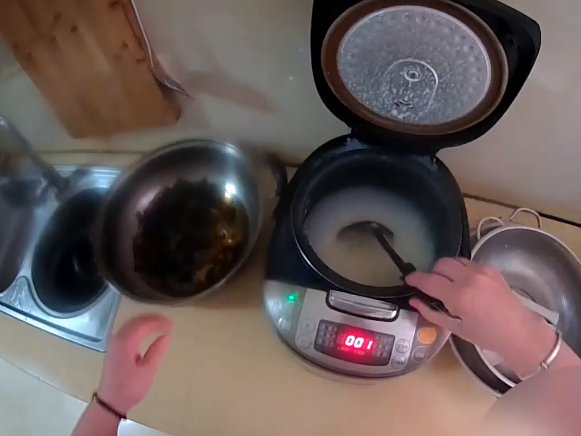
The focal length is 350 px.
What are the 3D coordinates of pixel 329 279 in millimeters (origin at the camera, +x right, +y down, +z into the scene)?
(45, 73, 409)

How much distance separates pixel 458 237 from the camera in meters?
0.433

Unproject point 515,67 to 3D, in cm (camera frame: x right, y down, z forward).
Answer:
(25.6, -19.3, 32.8)

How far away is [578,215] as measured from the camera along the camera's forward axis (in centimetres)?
61.5

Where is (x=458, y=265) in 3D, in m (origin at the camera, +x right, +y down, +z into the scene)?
(0.162, 0.044, 0.310)

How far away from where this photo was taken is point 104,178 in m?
0.717

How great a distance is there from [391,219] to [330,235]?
10.1cm

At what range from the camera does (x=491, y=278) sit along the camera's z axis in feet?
0.930

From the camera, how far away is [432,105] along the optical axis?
0.439 meters

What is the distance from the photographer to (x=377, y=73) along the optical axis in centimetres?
42.6

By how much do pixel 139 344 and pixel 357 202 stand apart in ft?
1.210

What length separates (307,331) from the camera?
0.370 m

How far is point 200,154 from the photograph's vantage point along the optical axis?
835 mm

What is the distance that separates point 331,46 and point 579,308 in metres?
0.627

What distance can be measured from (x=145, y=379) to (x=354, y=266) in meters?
0.343

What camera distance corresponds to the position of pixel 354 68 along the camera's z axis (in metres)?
0.431
